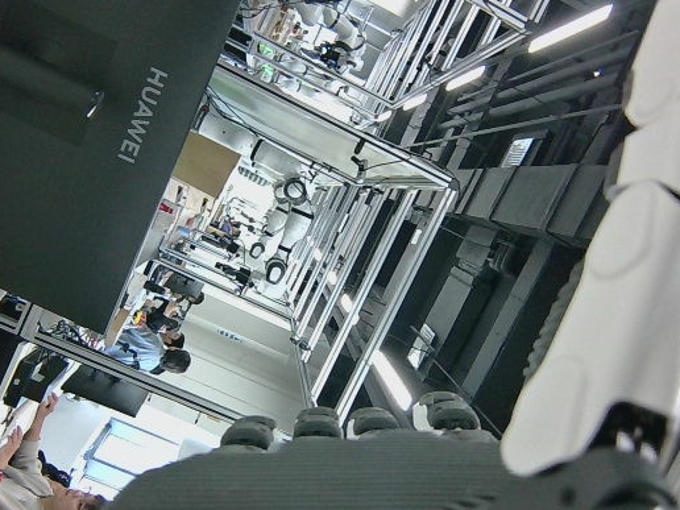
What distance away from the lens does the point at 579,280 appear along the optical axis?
130mm

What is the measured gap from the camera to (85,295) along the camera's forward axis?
72.2cm

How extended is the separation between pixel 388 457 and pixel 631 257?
6.1 cm

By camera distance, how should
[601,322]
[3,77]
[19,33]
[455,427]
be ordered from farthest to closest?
1. [19,33]
2. [3,77]
3. [455,427]
4. [601,322]

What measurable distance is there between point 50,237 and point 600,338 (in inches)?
27.74

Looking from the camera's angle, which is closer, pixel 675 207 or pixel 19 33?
pixel 675 207

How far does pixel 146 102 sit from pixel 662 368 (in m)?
0.645

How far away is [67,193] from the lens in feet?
2.249

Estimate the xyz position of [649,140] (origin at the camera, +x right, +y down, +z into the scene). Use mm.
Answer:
(62, -23, 124)

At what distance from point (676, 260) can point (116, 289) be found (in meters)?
0.693

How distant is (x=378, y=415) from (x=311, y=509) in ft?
0.329

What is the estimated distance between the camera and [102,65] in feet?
2.134

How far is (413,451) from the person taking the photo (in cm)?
12.9

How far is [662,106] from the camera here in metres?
0.126

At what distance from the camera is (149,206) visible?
2.277 feet

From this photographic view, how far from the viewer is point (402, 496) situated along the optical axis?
115 mm

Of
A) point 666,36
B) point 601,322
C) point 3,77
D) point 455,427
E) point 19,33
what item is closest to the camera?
point 601,322

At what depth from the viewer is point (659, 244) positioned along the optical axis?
0.111m

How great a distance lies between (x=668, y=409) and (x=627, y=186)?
0.044 metres

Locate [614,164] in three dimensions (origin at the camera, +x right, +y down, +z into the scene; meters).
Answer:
(0.058, -0.019, 0.131)

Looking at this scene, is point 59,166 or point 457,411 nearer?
point 457,411

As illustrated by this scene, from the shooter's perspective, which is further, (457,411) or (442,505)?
(457,411)

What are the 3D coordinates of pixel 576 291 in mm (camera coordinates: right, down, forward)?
(47, 7, 123)
